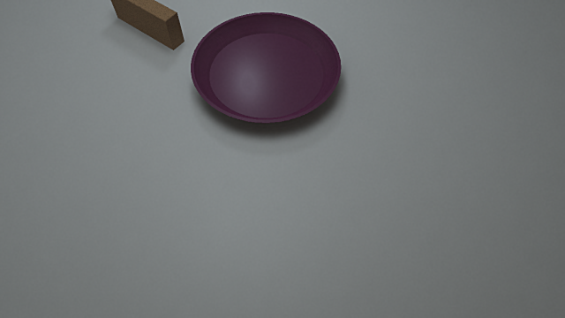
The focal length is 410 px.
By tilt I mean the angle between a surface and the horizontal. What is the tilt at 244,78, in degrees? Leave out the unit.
0
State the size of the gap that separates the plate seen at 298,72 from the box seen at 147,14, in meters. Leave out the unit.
0.04
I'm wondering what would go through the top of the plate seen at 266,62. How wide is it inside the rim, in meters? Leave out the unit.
0.20
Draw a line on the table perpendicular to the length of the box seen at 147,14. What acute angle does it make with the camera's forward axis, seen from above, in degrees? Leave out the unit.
36
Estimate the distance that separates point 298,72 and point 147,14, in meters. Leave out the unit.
0.23
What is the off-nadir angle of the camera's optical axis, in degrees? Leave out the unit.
31
